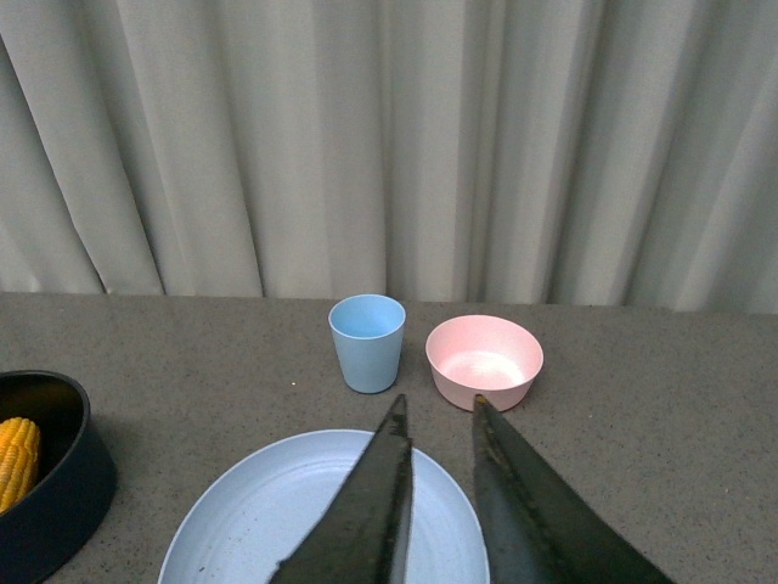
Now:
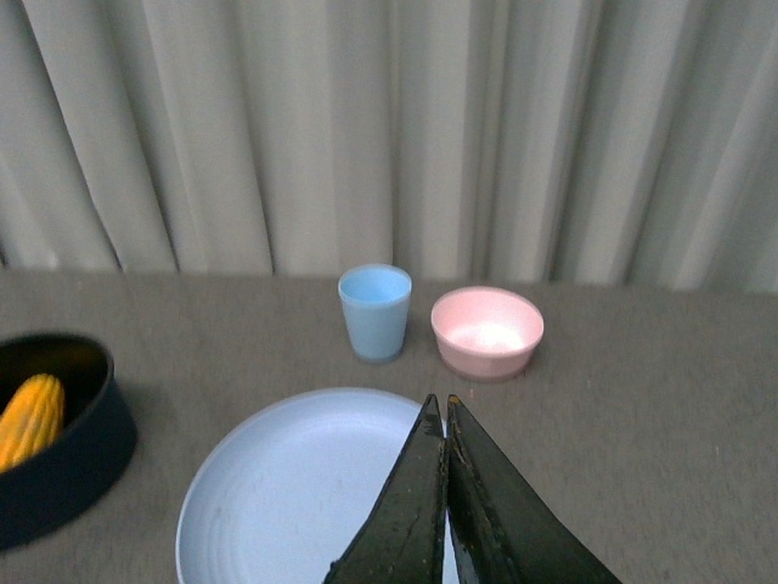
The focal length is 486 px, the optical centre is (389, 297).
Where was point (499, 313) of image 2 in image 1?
[496, 340]
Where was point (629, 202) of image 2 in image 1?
[629, 223]
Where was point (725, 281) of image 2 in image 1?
[727, 302]
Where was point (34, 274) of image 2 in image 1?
[14, 297]
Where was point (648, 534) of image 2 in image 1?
out of view
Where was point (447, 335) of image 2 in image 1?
[443, 365]
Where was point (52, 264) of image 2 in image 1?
[33, 287]
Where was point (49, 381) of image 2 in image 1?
[22, 425]
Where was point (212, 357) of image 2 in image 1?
[198, 389]
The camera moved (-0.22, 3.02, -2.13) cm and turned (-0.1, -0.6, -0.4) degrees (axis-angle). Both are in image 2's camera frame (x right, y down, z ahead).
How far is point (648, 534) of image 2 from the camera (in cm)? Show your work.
In image 1: out of view, so can't triangulate
Depth: about 36.0 cm
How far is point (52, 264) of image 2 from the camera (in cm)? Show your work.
In image 1: (33, 287)
Lens distortion: small
Without the rotation = (33, 287) rotated by (0.1, 0.6, 0.4) degrees = (41, 284)
Parallax in y = 284 - 264 = 20 px
Pixels from centre = 284 - 297 = -13 px
Depth = (focal length * move down - pixels from centre * move ahead) / parallax = (486 * 3.02 - (-13) * (-2.13)) / 20 = (1467.72 - 27.69) / 20 = 1440.03 / 20 = 72.0 cm
